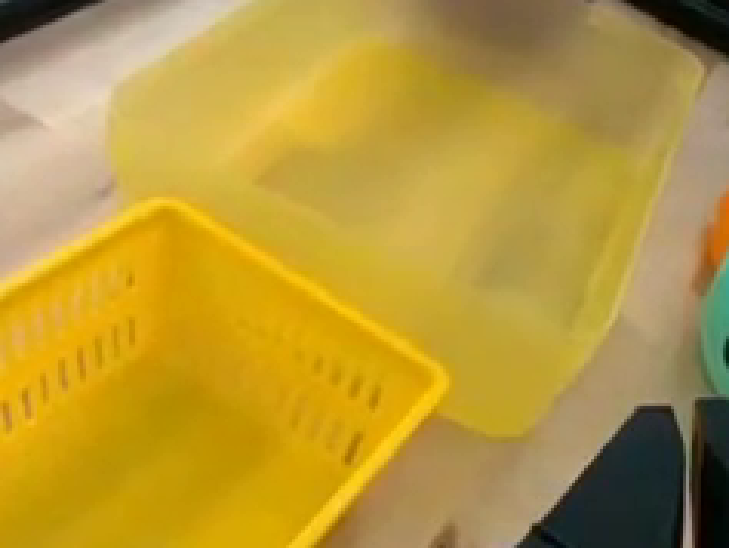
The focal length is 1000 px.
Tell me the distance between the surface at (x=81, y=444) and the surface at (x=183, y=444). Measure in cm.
about 3.0 cm
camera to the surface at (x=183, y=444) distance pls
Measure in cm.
about 34.3 cm
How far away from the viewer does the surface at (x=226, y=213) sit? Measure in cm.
about 35.0 cm
